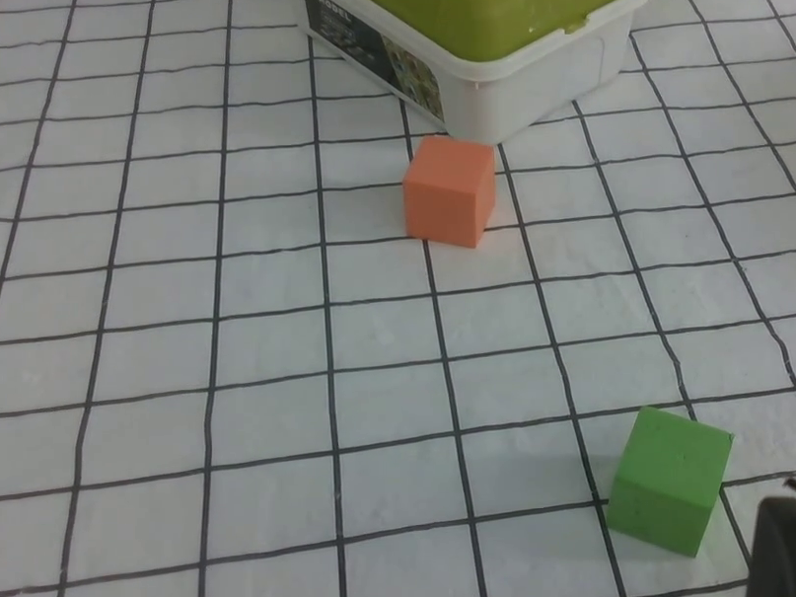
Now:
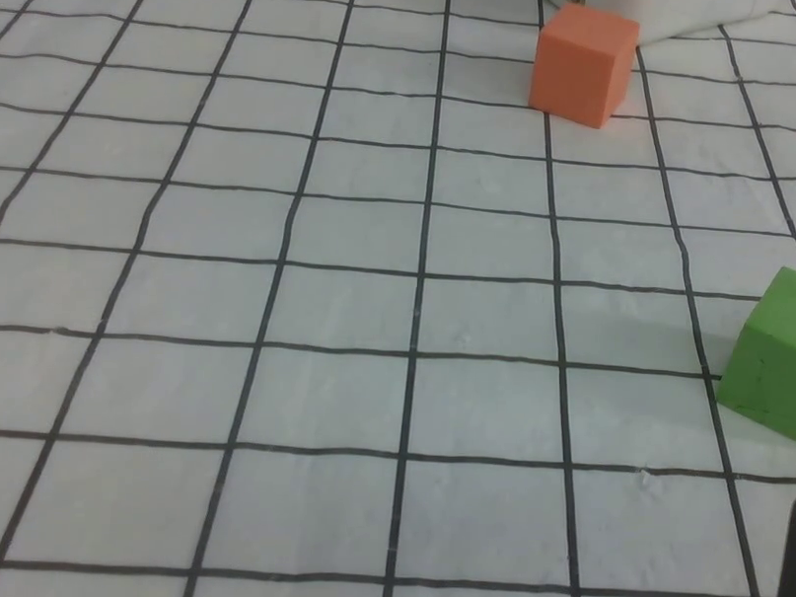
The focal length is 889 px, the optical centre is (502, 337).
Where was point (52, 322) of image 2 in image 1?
[18, 581]
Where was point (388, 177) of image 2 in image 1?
[289, 349]
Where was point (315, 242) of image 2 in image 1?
[235, 439]
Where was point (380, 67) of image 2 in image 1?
[263, 221]
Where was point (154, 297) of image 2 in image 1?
[103, 534]
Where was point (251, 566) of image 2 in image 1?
out of view
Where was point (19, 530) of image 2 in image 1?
out of view
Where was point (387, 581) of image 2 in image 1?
out of view
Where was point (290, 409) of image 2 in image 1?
out of view
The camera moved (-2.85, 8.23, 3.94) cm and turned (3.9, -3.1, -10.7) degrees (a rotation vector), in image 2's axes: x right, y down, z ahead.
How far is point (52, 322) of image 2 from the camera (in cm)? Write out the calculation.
Match in image 1: (18, 581)
Lens distortion: small
Without the rotation = (18, 581) rotated by (-3.9, 3.1, 10.7) degrees = (29, 549)
Disparity in y = 549 - 322 = 227 px
Pixels from centre = 549 - 337 = 212 px
Depth = (focal length · move down - pixels from centre · move ahead) / disparity = (889 · 8.23 - 212 · 3.94) / 227 = (7316.47 - 835.28) / 227 = 6481.19 / 227 = 28.6 cm
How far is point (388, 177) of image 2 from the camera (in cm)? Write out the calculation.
Match in image 1: (289, 349)
Lens distortion: small
Without the rotation = (289, 349) rotated by (-3.9, 3.1, 10.7) degrees = (335, 374)
Disparity in y = 374 - 177 = 197 px
Pixels from centre = 374 - 337 = 37 px
Depth = (focal length · move down - pixels from centre · move ahead) / disparity = (889 · 8.23 - 37 · 3.94) / 197 = (7316.47 - 145.78) / 197 = 7170.69 / 197 = 36.4 cm
